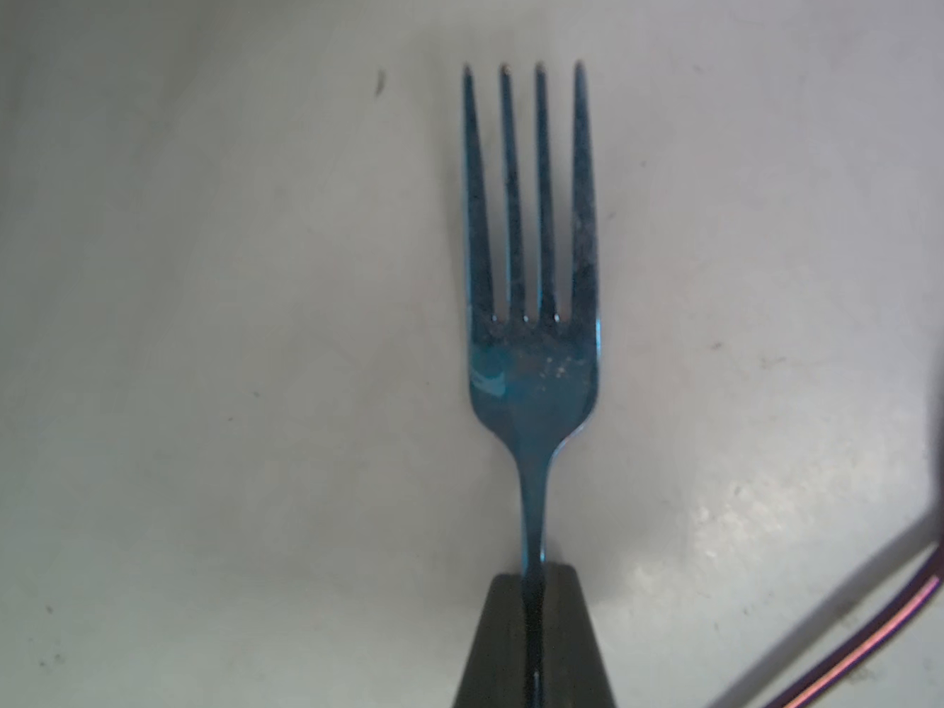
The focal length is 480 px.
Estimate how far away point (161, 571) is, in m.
0.100
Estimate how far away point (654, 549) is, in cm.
8.8
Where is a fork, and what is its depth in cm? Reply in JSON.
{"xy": [531, 359], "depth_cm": 8.3}
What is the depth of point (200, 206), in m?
0.083
